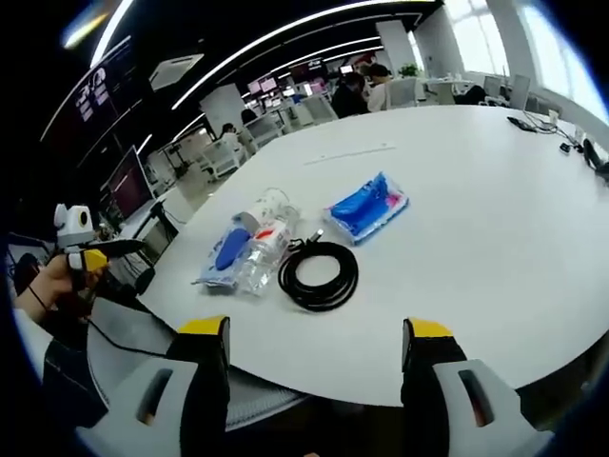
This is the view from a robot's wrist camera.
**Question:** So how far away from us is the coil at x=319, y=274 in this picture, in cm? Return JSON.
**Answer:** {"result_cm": 27.8}

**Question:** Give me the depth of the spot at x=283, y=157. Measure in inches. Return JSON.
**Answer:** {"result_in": 30.7}

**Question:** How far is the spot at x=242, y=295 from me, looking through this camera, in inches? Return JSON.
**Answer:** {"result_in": 11.8}

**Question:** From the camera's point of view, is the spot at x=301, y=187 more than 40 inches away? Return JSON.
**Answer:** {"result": false}

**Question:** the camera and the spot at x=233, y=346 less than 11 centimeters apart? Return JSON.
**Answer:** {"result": false}

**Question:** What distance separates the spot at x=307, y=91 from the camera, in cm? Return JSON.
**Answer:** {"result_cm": 289.2}

